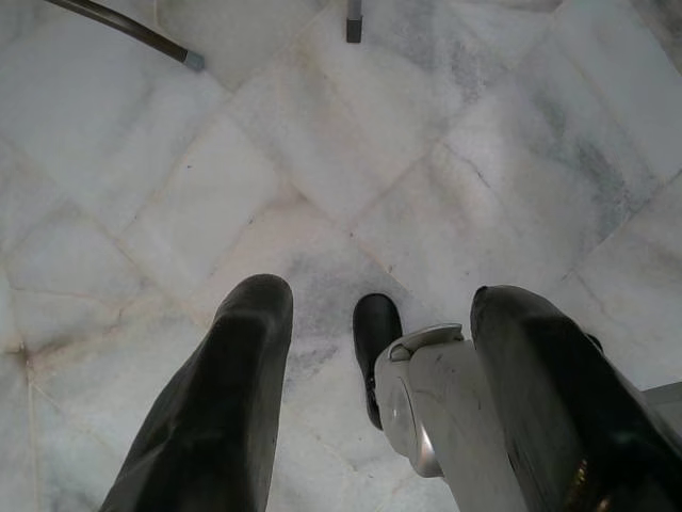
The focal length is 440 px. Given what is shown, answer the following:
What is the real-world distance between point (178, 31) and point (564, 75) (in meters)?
0.601

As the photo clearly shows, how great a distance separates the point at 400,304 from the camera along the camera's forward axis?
25.35 inches

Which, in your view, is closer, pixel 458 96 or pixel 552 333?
pixel 552 333

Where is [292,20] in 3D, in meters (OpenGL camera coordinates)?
(-0.081, 0.366, -0.665)

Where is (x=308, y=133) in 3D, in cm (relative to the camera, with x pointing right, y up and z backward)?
(-5.5, 18.8, -65.7)

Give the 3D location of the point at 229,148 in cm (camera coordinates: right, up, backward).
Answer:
(-17.6, 16.5, -65.8)

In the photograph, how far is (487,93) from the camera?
0.659 meters

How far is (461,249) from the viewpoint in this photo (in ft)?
2.122

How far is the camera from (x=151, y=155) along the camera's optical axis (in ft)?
2.165

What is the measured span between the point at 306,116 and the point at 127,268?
0.356 m

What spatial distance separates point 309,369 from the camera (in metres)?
0.642

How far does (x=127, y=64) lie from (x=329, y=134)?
33.4 centimetres

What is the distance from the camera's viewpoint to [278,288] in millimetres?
97

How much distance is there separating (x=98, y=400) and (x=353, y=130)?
1.832 ft

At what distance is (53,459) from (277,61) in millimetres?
688

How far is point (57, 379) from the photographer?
0.647 meters

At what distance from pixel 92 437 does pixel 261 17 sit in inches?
27.11

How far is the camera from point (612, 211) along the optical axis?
651 mm

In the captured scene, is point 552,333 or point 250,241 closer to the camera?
point 552,333

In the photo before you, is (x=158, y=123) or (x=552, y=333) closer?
(x=552, y=333)

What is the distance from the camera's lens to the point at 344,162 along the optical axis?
25.77 inches
